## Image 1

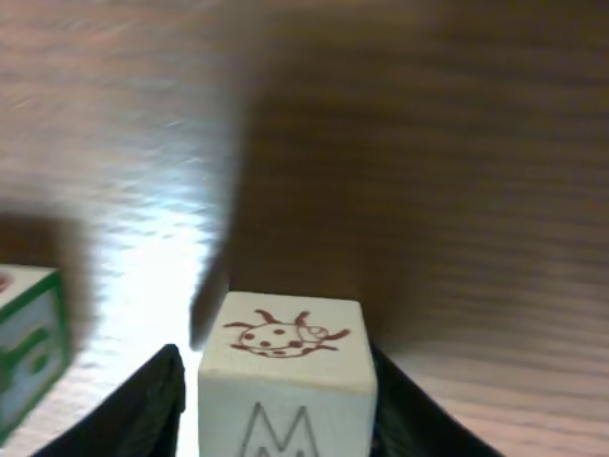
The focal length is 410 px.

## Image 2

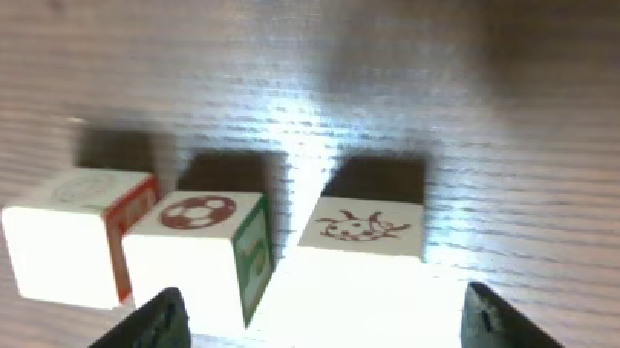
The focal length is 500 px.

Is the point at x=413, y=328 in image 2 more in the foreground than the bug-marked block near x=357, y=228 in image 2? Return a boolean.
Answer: false
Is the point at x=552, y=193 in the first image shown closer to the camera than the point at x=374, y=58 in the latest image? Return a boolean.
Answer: true
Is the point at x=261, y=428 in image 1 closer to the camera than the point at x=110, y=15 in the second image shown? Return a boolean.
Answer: true
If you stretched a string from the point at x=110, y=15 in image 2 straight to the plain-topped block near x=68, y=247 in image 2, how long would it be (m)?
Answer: about 0.068 m
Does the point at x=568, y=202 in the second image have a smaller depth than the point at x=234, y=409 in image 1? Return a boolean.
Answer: false
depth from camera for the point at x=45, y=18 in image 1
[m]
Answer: about 0.079 m
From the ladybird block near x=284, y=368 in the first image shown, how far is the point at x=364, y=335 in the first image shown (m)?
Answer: about 0.020 m
